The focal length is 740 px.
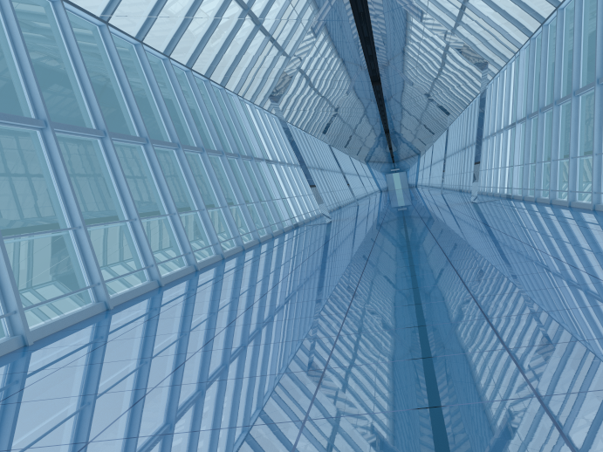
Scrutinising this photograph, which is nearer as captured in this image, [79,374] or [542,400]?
[542,400]

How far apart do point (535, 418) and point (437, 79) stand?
21956 mm

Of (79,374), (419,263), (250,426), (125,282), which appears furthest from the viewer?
(125,282)

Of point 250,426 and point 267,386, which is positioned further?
point 267,386

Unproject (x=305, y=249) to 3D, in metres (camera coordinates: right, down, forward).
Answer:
(0.07, 0.38, 14.78)

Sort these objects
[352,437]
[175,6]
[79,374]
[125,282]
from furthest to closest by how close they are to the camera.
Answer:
1. [125,282]
2. [175,6]
3. [79,374]
4. [352,437]

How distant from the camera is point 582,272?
23.1 feet

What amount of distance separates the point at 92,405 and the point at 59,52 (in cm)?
3251

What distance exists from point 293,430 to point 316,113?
92.6 feet

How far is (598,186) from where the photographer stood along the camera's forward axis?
565 inches

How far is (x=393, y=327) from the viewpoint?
5723mm

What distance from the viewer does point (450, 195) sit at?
3734 centimetres

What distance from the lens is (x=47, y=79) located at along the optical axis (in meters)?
34.0

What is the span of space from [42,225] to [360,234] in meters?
19.7

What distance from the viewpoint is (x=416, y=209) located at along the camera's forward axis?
26.1 metres

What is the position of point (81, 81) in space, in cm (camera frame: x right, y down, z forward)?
(-340, -209, 1132)

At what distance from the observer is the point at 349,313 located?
6.59 metres

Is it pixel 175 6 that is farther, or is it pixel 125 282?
pixel 125 282

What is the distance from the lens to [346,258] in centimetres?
1158

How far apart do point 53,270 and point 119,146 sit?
19.6 feet

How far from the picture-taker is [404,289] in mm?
7556

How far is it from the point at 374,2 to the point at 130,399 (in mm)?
7852

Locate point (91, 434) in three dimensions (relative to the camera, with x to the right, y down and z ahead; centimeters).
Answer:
(-101, 94, 405)
